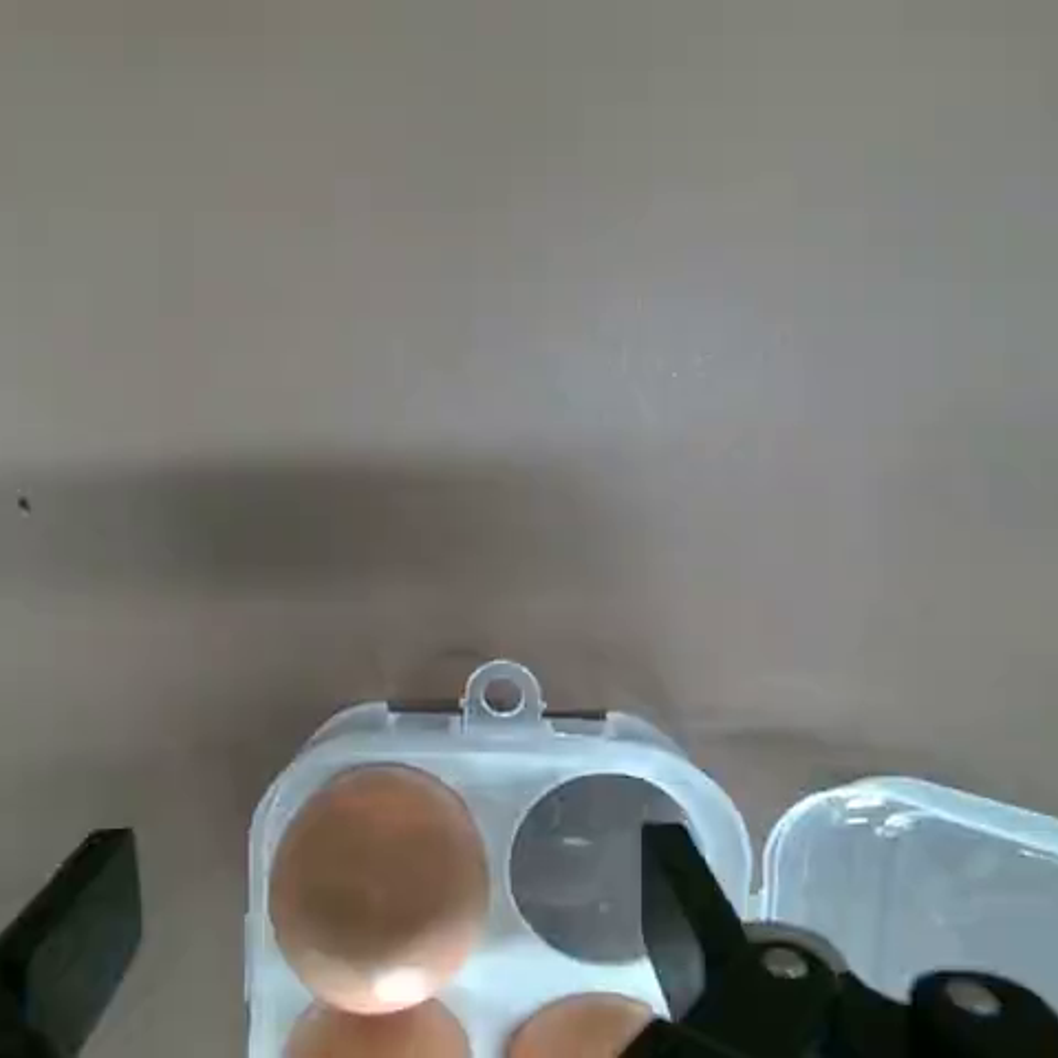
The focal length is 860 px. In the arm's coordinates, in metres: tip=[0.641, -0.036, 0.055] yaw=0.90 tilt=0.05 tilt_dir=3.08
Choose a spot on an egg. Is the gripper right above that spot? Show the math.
Egg: pixel (378, 882)
Going straight down, the gripper lands at: (401, 811)
Offset right in the picture ≈ -0.003 m
Offset up in the picture ≈ -0.010 m
Picture right, in the arm's axes = (cos(yaw), sin(yaw)) = (cos(0.90), sin(0.90)) = (0.622, 0.783)
Picture up, in the arm's axes = (-sin(yaw), cos(yaw)) = (-0.783, 0.622)
Move = offset right · picture right + offset up · picture up = -0.003 · (0.622, 0.783) + (-0.010) · (-0.783, 0.622) = (0.006, -0.009) m
New position = tip + move = (0.641, -0.036) + (0.006, -0.009) = (0.647, -0.045) m
Length of the move = √(0.006² + (-0.009)²) = 0.011 m
Lined up (within 0.02 m)? 0.011 < 0.02, so yes
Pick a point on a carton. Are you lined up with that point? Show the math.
Carton: pixel (499, 849)
Going straight down, the gripper lands at: (401, 811)
Offset right in the picture ≈ 0.020 m
Offset up in the picture ≈ -0.014 m
Picture right, in the arm's axes = (cos(yaw), sin(yaw)) = (cos(0.90), sin(0.90)) = (0.622, 0.783)
Picture up, in the arm's axes = (-sin(yaw), cos(yaw)) = (-0.783, 0.622)
Move = offset right · picture right + offset up · picture up = 0.020 · (0.622, 0.783) + (-0.014) · (-0.783, 0.622) = (0.023, 0.007) m
New position = tip + move = (0.641, -0.036) + (0.023, 0.007) = (0.664, -0.029) m
Length of the move = √(0.023² + 0.007²) = 0.024 m
Lined up (within 0.02 m)? 0.024 ≥ 0.02, so no
